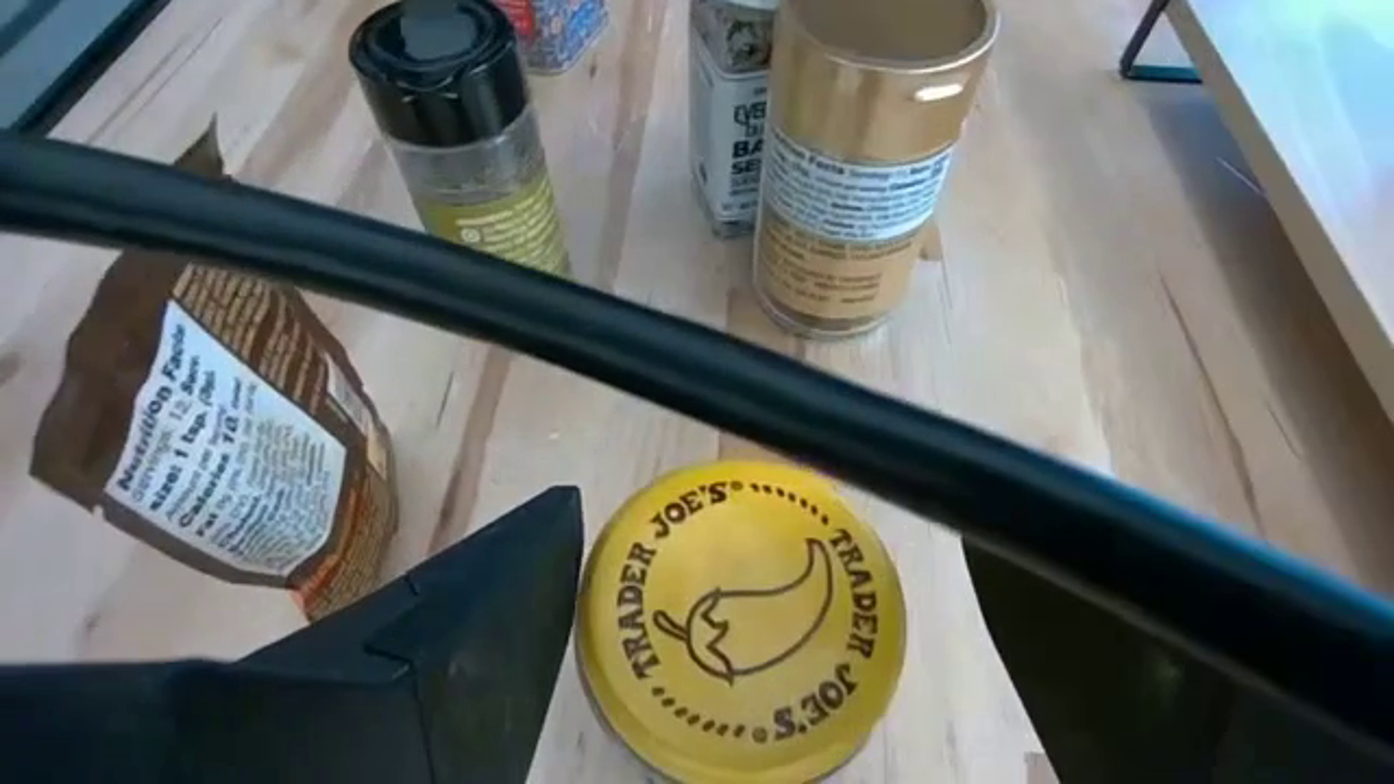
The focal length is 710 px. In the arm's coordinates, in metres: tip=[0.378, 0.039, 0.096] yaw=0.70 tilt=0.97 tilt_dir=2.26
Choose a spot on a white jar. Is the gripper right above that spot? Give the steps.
White jar: at (730, 109)
Spot straight below the gripper: (777, 516)
Error right in the picture ≈ -0.002 m
Error up in the picture ≈ 0.169 m
Picture right, in the arm's axes = (cos(yaw), sin(yaw)) = (cos(0.70), sin(0.70)) = (0.765, 0.644)
Picture up, in the arm's axes = (-sin(yaw), cos(yaw)) = (-0.644, 0.765)
Move = error right * picture right + error up * picture up = -0.002 * (0.765, 0.644) + 0.169 * (-0.644, 0.765) = (-0.110, 0.128) m
Target = tip + move = (0.378, 0.039) + (-0.110, 0.128) = (0.268, 0.167) m
Distance to move = sqrt((-0.110)^2 + 0.128^2) = 0.169 m
Lined up (within 0.02 m)? 0.169 >= 0.02, so no
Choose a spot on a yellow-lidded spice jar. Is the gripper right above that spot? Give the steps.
Yellow-lidded spice jar: at (741, 617)
Spot straight below the gripper: (777, 516)
Error right in the picture ≈ -0.006 m
Error up in the picture ≈ -0.017 m
Picture right, in the arm's axes = (cos(yaw), sin(yaw)) = (cos(0.70), sin(0.70)) = (0.765, 0.644)
Picture up, in the arm's axes = (-sin(yaw), cos(yaw)) = (-0.644, 0.765)
Move = error right * picture right + error up * picture up = -0.006 * (0.765, 0.644) + (-0.017) * (-0.644, 0.765) = (0.006, -0.017) m
Target = tip + move = (0.378, 0.039) + (0.006, -0.017) = (0.384, 0.022) m
Distance to move = sqrt(0.006^2 + (-0.017)^2) = 0.018 m
Lined up (within 0.02 m)? 0.018 < 0.02, so yes
